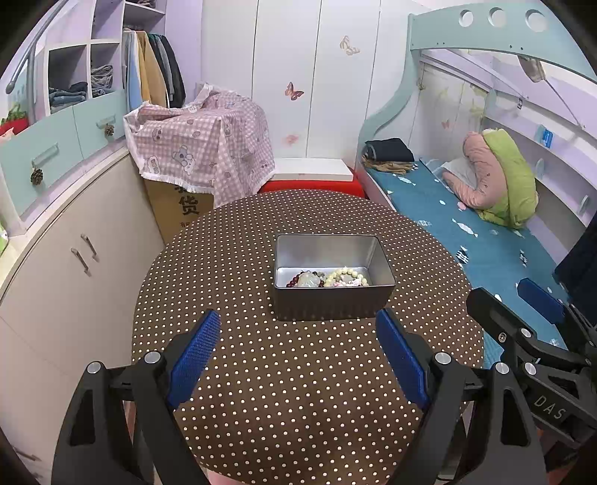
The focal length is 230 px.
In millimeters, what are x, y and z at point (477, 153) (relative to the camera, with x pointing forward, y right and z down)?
(1076, 1163, -630)

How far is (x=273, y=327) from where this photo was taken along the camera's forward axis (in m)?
0.28

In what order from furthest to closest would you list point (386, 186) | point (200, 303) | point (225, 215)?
1. point (386, 186)
2. point (225, 215)
3. point (200, 303)

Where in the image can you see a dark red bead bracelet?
(293, 281)

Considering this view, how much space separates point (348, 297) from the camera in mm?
261

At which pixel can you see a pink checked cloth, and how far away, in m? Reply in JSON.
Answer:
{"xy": [202, 149], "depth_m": 0.787}

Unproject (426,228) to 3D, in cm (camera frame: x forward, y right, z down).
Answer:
(96.7, 59.8, -10.0)

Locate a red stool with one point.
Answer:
(310, 185)

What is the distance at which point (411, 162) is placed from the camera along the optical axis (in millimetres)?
1402

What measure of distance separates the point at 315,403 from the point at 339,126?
1.68 metres

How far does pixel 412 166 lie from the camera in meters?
1.43

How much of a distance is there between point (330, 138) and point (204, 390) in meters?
1.69

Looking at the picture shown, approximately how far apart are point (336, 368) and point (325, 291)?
0.10m

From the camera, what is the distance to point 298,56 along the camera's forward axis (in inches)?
43.85

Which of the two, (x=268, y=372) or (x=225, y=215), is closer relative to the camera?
(x=268, y=372)

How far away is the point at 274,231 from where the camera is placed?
432 millimetres

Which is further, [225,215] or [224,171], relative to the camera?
[224,171]

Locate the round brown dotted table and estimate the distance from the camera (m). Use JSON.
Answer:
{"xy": [231, 269], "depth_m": 0.356}

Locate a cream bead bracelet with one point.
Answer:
(345, 277)

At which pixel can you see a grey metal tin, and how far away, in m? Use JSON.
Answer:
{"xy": [332, 299], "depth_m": 0.261}

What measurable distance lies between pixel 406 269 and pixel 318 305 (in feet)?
0.64

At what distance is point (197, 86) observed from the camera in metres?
1.10

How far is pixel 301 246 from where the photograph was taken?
33.0 centimetres
